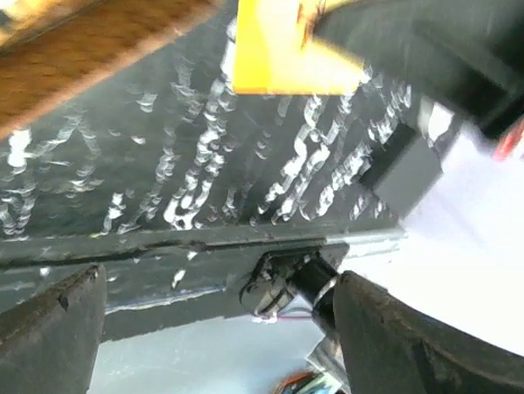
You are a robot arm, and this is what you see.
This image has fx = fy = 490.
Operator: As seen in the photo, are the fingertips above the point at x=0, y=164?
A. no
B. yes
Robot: A. no
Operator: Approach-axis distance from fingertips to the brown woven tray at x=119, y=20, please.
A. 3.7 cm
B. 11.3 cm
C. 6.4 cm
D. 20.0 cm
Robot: D. 20.0 cm
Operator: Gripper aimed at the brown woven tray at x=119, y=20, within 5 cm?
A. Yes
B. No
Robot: B. No
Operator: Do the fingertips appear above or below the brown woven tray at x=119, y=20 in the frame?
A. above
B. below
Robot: B. below
